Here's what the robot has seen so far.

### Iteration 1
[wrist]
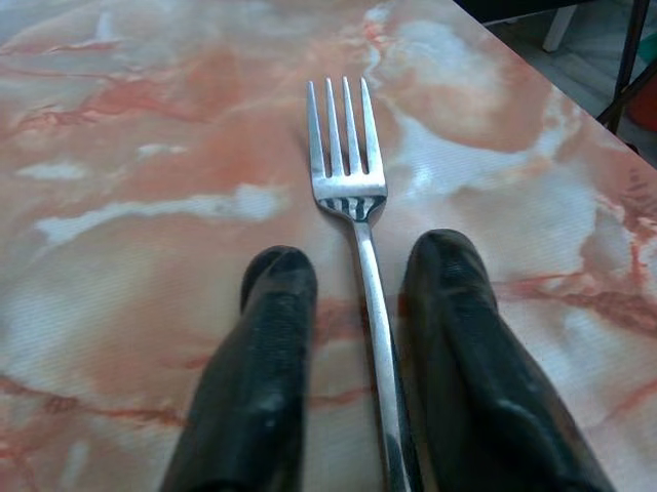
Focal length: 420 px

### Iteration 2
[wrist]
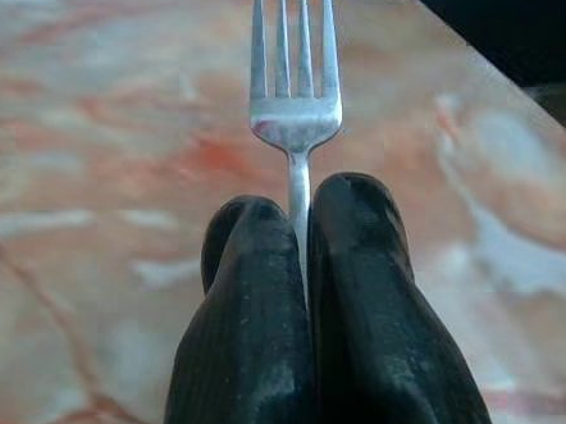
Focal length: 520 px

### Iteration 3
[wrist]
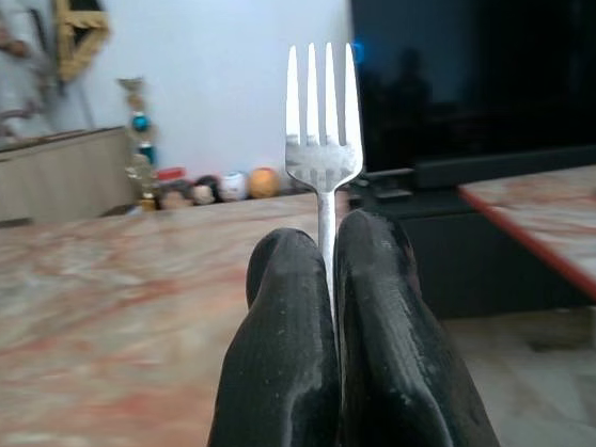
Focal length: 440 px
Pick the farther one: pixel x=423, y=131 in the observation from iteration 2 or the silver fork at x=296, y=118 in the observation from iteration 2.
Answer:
pixel x=423, y=131 in the observation from iteration 2
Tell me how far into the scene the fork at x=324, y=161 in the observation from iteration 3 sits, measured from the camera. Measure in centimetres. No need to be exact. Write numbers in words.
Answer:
twelve centimetres
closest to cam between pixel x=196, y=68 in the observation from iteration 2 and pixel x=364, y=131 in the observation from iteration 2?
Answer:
pixel x=364, y=131 in the observation from iteration 2
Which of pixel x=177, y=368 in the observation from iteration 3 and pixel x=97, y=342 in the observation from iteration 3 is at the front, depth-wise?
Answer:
pixel x=177, y=368 in the observation from iteration 3
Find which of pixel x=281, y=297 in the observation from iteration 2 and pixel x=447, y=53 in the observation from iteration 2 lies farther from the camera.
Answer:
pixel x=447, y=53 in the observation from iteration 2
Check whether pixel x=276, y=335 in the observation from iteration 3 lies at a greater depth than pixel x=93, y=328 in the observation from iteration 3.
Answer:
no
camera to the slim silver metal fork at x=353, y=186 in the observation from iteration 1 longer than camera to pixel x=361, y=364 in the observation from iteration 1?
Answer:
yes
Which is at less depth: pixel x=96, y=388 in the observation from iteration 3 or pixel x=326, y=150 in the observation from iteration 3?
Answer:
pixel x=326, y=150 in the observation from iteration 3
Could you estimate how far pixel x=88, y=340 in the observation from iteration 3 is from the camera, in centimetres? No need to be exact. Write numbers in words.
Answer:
forty-three centimetres
